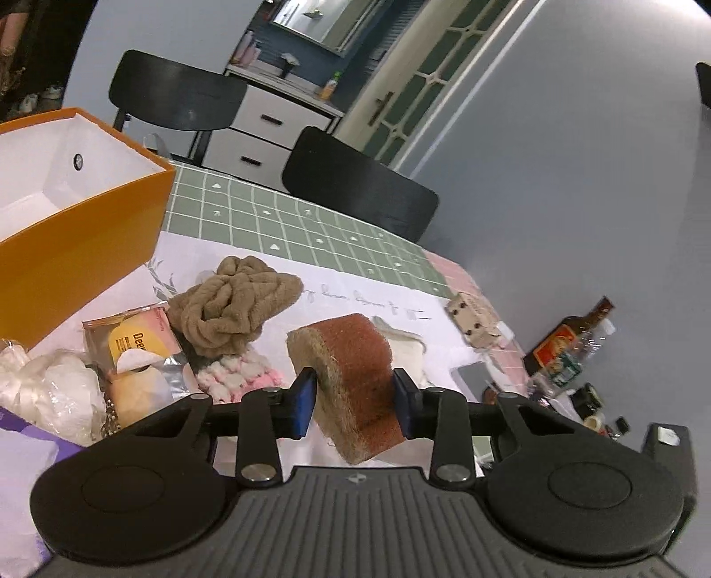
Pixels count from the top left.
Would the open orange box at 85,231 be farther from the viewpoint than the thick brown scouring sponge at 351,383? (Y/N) Y
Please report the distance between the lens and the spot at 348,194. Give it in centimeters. It's about 78.4 cm away.
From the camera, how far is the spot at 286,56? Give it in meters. Looks like 1.792 m.
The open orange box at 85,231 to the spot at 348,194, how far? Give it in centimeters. Roughly 65.4 cm in a straight line.
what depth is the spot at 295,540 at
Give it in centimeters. Roughly 4.4 cm.
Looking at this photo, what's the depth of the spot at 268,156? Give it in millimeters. The depth is 1910 mm.
